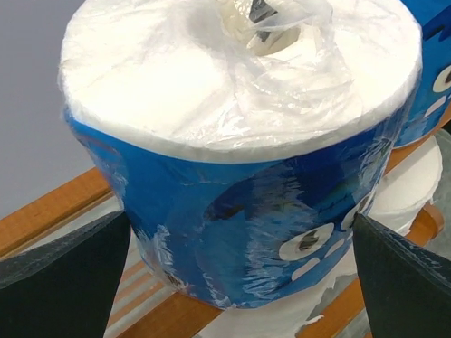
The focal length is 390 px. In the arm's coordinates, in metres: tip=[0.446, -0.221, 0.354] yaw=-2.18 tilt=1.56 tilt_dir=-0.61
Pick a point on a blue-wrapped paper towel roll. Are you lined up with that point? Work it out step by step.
Blue-wrapped paper towel roll: at (241, 65)
Spot straight below the gripper: (239, 222)
Gap right in the picture ≈ -0.002 m
Gap up in the picture ≈ 0.010 m
Picture right, in the arm's axes = (cos(yaw), sin(yaw)) = (cos(-2.18), sin(-2.18)) = (-0.572, -0.820)
Picture up, in the arm's axes = (-sin(yaw), cos(yaw)) = (0.820, -0.572)
Move = gap right · picture right + gap up · picture up = -0.002 · (-0.572, -0.820) + 0.010 · (0.820, -0.572) = (0.009, -0.004) m
New position = tip + move = (0.446, -0.221) + (0.009, -0.004) = (0.455, -0.225) m
Length of the move = √(0.009² + (-0.004)²) = 0.010 m
Lined up (within 0.02 m)? 0.010 < 0.02, so yes
